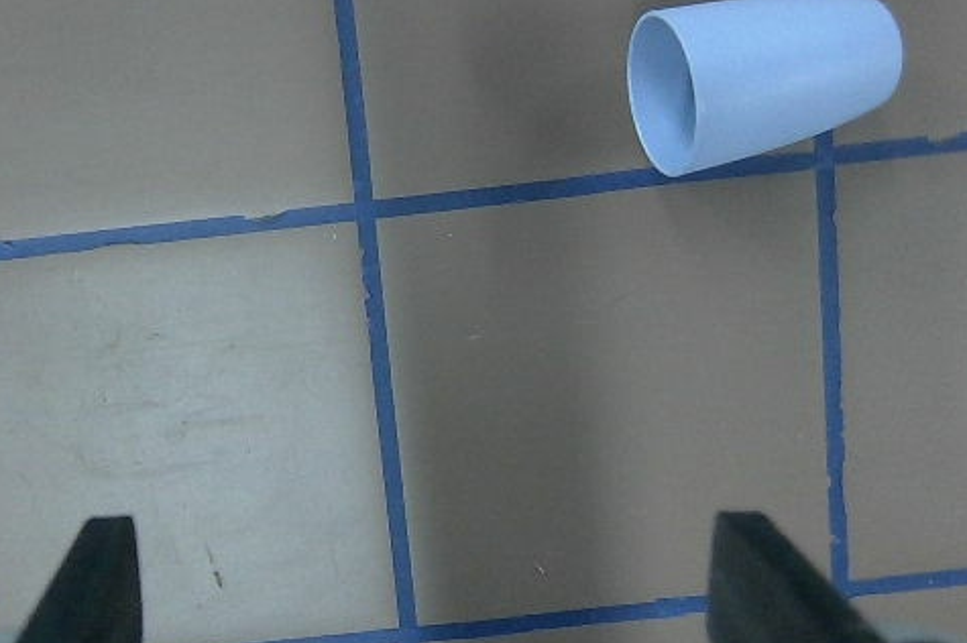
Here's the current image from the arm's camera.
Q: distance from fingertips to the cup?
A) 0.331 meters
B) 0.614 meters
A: A)
